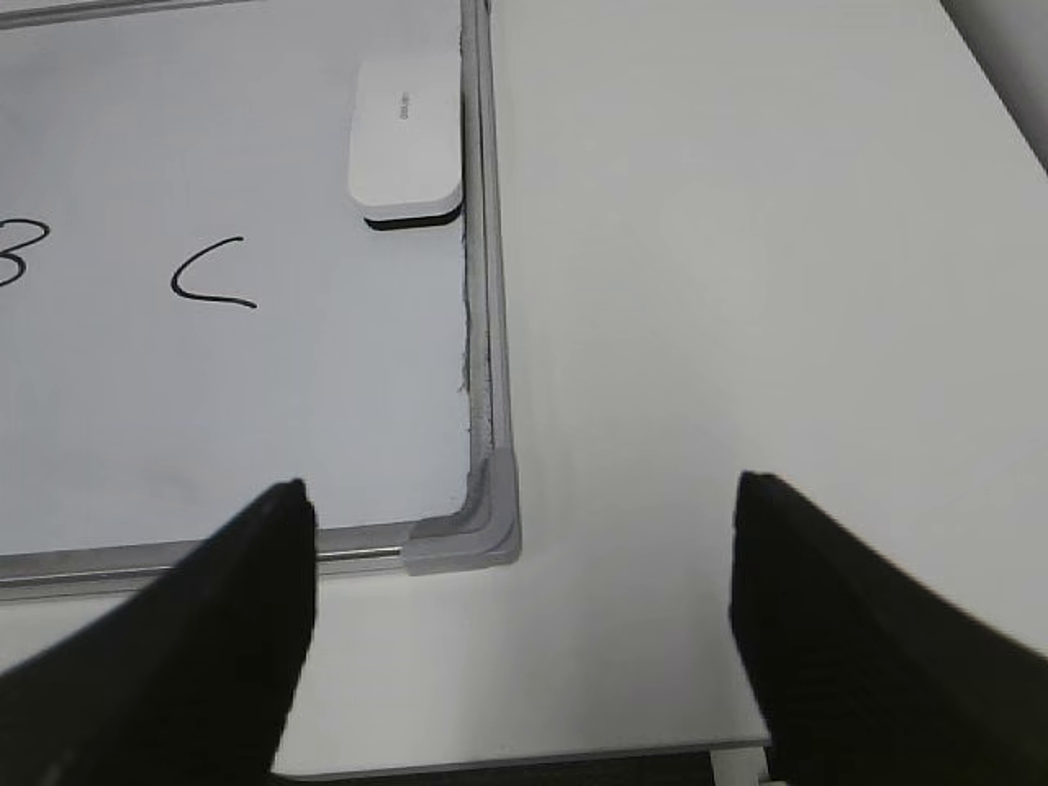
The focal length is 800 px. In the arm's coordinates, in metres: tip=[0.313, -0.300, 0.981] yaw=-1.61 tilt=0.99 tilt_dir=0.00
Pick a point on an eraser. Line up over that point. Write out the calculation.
Eraser: at (406, 138)
Going straight down, the gripper lands at: (545, 732)
Gap right in the image ≈ -0.066 m
Gap up in the image ≈ 0.295 m
Image right, in the arm's axes = (cos(yaw), sin(yaw)) = (cos(-1.61), sin(-1.61)) = (-0.039, -0.999)
Image up, in the arm's axes = (-sin(yaw), cos(yaw)) = (0.999, -0.039)
Move = gap right × image right + gap up × image up = -0.066 × (-0.039, -0.999) + 0.295 × (0.999, -0.039) = (0.297, 0.054) m
Goal = tip + move = (0.313, -0.300) + (0.297, 0.054) = (0.610, -0.246) m
Length of the move = √(0.297² + 0.054²) = 0.302 m
Lined up before the move (within 0.02 m)? 0.302 ≥ 0.02, so no
